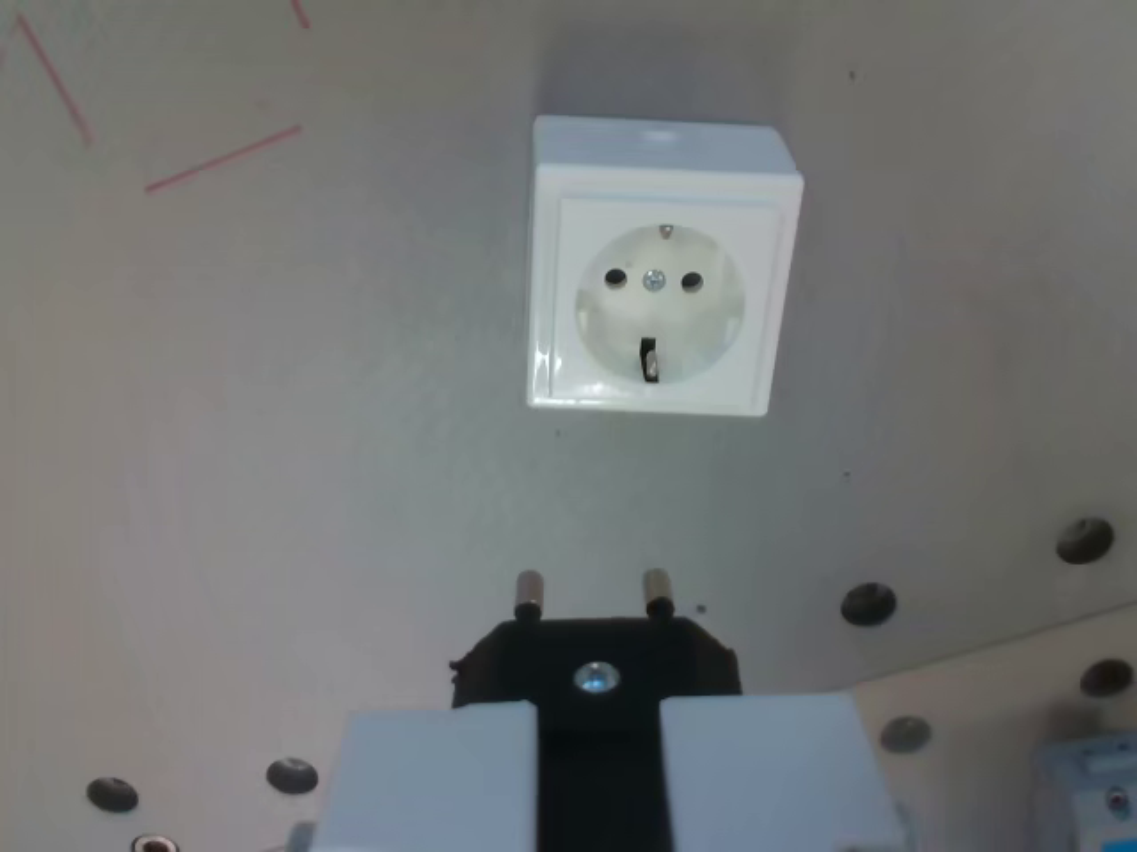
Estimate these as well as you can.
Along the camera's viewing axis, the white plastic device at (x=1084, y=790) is 14 inches out.
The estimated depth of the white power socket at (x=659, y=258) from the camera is 10 inches.
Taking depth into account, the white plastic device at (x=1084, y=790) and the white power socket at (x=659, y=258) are 9 inches apart.
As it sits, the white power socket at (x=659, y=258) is 2 inches tall.
